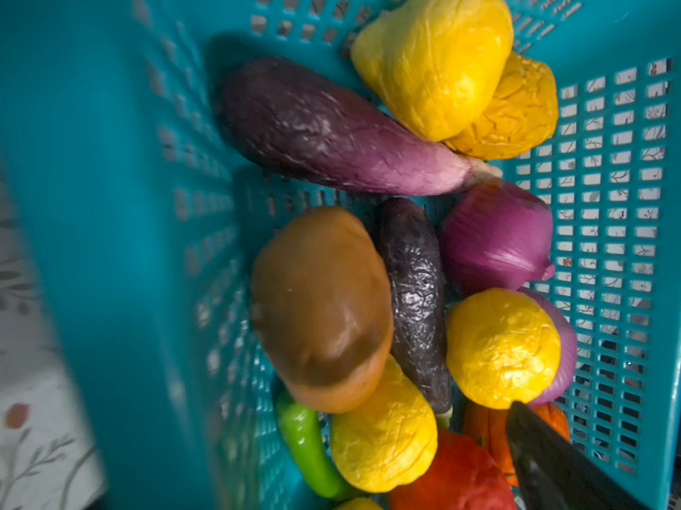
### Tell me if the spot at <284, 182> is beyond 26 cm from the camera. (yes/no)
No

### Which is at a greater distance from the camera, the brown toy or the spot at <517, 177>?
spot at <517, 177>

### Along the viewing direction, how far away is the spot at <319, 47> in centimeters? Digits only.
13.1

